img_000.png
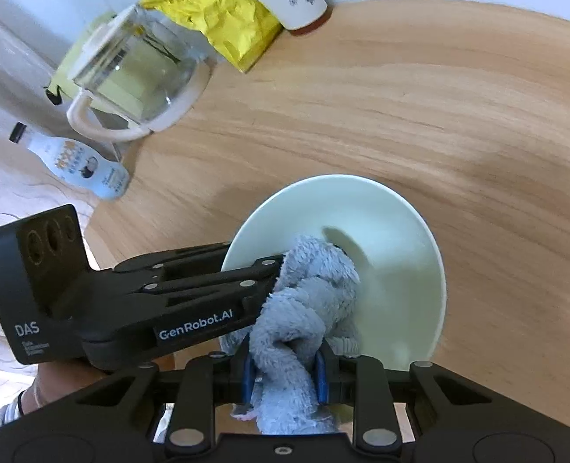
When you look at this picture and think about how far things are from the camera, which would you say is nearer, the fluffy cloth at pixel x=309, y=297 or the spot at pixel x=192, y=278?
fluffy cloth at pixel x=309, y=297
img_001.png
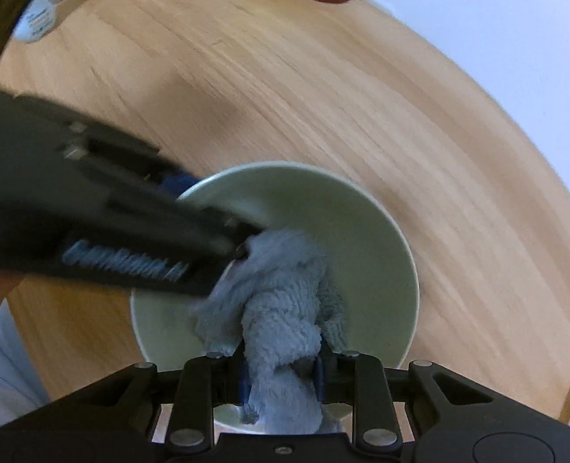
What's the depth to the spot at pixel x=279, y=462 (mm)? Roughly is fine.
46
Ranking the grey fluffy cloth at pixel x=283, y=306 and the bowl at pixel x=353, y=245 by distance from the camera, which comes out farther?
bowl
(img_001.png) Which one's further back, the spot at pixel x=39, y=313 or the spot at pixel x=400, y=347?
spot at pixel x=39, y=313
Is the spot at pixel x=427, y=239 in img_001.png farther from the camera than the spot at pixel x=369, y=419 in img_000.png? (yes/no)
Yes.
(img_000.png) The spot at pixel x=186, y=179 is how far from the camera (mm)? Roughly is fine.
385
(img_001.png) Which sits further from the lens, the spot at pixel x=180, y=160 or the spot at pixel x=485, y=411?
spot at pixel x=180, y=160
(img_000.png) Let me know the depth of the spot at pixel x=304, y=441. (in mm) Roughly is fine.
53
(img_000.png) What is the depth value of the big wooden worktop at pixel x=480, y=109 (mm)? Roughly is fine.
200
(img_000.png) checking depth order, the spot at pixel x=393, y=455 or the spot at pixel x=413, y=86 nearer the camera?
spot at pixel x=393, y=455
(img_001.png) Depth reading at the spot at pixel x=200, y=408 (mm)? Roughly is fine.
62
